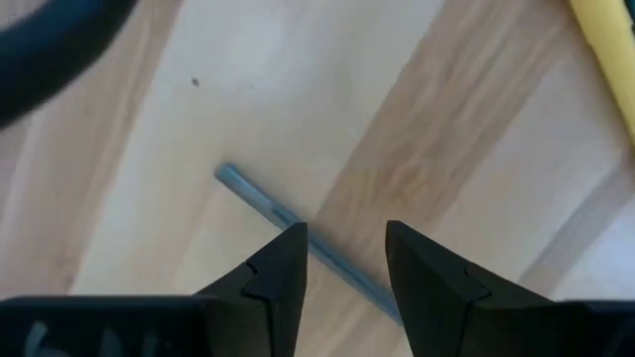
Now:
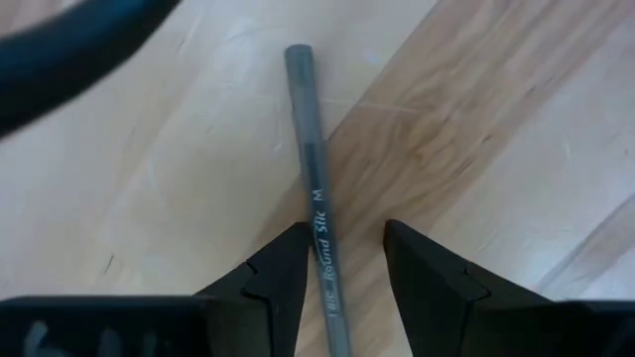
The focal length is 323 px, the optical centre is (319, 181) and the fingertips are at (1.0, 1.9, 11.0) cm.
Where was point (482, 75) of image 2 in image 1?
[440, 130]
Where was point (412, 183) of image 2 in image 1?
[400, 215]
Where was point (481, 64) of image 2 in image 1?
[439, 120]
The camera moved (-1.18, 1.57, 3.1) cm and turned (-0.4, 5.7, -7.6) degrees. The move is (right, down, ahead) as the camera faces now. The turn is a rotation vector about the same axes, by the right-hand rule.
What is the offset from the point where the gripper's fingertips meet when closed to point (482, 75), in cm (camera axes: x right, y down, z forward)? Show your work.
In image 1: (440, 130)
Lens distortion: small
Without the rotation = (440, 130) rotated by (0.4, -5.7, 7.6) degrees = (410, 143)
Parallax in x = 410 - 482 = -72 px
Pixels from centre = 410 - 319 = 91 px
Depth = (focal length × move right - pixels from centre × move ahead) / parallax = (323 × (-1.18) - 91 × 3.1) / (-72) = (-381.14 - 282.1) / (-72) = -663.24 / (-72) = 9.2 cm
Right of the camera = (x - centre x) × depth / focal length = (482 - 319) × 9.2 / 323 = 4.6 cm
Down from the camera = (y - centre y) × depth / focal length = (75 - 181) × 9.2 / 323 = -3.0 cm
Offset = (right, down, depth) - fingertips = (4.6, -3.0, 9.2) - (1.0, 1.9, 11.0) = (3.6, -4.9, -1.8) cm
If I closed now, would that point be between the fingertips? no
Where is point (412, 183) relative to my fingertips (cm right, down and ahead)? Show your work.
In image 1: (400, 215)
Lens distortion: small
Without the rotation = (400, 215) rotated by (0.4, -5.7, 7.6) degrees = (362, 220)
Parallax in x = 362 - 412 = -50 px
Pixels from centre = 362 - 319 = 43 px
Depth = (focal length × move right - pixels from centre × move ahead) / parallax = (323 × (-1.18) - 43 × 3.1) / (-50) = (-381.14 - 133.3) / (-50) = -514.44 / (-50) = 10.3 cm
Right of the camera = (x - centre x) × depth / focal length = (412 - 319) × 10.3 / 323 = 3.0 cm
Down from the camera = (y - centre y) × depth / focal length = (183 - 181) × 10.3 / 323 = 0.1 cm
Offset = (right, down, depth) - fingertips = (3.0, 0.1, 10.3) - (1.0, 1.9, 11.0) = (2.0, -1.8, -0.7) cm
If I closed now, would that point be between the fingertips? no
